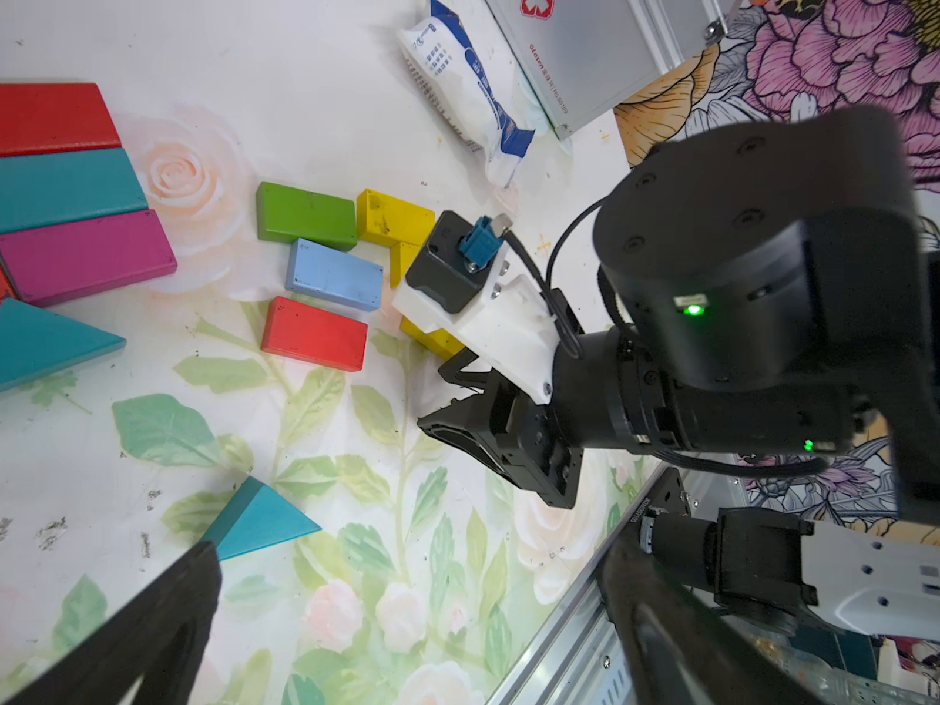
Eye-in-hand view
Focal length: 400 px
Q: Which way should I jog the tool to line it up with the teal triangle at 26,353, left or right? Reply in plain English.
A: Pretty sure it's left.
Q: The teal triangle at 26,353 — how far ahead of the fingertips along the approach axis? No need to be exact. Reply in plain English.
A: 3 in more.
